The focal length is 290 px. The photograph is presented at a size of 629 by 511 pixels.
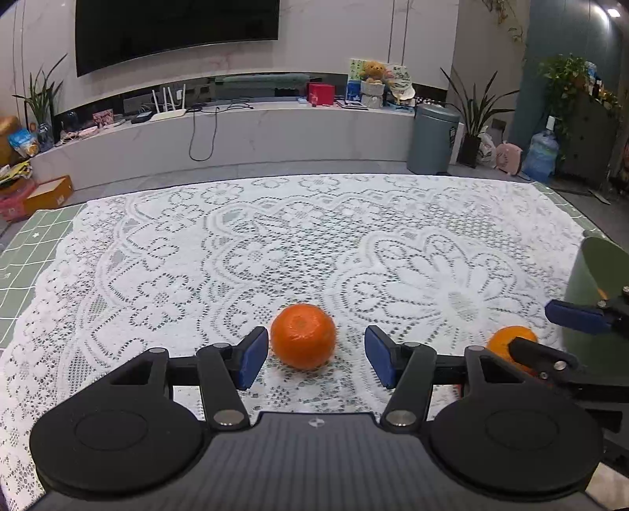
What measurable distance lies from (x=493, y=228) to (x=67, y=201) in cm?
192.6

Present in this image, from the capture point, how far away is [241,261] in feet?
0.907

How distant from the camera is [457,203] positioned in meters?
0.407

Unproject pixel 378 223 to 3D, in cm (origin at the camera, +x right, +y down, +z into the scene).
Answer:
(7.4, -4.6, 34.1)

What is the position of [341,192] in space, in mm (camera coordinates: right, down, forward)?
(36, -98, 401)

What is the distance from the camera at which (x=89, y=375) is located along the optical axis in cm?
16.3

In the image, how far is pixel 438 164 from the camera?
4.895ft

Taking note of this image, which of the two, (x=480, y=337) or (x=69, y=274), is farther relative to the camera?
(x=69, y=274)

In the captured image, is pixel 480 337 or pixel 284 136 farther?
pixel 284 136

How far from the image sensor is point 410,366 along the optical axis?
8.6cm

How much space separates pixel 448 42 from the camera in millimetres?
1419

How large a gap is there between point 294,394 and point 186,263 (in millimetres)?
170

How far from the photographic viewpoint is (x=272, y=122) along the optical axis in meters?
1.401

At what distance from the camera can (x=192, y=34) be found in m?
1.107

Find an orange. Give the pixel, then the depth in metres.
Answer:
(302, 335), 0.177 metres

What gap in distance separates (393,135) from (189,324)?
1666 mm

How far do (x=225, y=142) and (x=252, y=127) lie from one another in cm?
16.4

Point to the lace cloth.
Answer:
[274,244]

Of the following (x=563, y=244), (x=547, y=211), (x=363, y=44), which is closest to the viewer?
(x=563, y=244)
